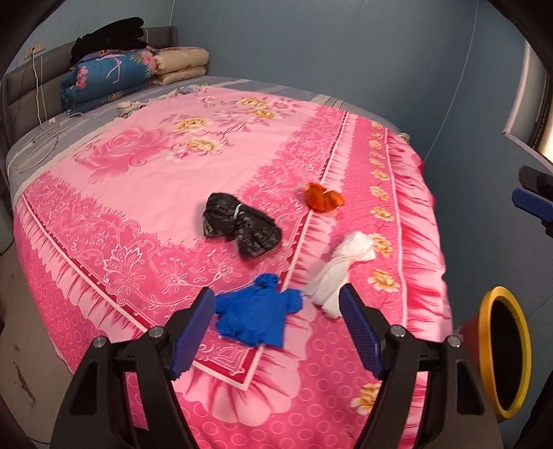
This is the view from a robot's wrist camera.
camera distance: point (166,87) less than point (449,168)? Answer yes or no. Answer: No.
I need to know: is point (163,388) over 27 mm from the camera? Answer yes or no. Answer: Yes.
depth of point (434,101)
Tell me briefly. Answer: I'd estimate 1019 mm.
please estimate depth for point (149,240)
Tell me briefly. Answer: Estimated at 271 mm.
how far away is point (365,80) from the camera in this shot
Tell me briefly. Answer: 1184 mm or so.
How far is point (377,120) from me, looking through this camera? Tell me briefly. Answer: Roughly 1182 mm from the viewpoint.
